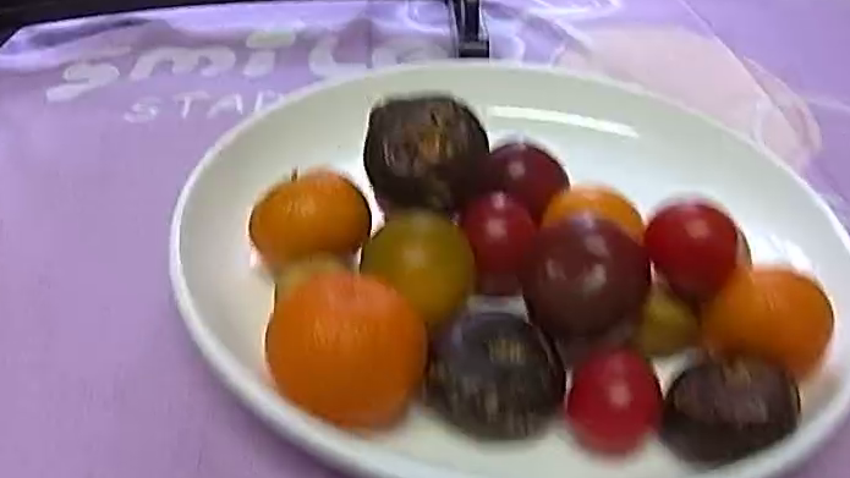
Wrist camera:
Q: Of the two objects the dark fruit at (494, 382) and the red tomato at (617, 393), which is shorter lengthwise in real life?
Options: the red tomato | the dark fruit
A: the red tomato
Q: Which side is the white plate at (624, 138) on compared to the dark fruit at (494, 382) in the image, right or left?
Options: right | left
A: right
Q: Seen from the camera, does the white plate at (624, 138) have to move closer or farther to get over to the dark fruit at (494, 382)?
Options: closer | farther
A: closer
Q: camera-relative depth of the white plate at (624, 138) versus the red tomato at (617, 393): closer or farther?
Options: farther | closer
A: farther
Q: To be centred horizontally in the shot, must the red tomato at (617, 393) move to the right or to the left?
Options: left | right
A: left
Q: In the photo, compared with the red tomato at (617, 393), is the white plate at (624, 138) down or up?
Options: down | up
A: up
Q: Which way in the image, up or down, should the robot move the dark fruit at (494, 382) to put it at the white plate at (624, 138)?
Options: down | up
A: up
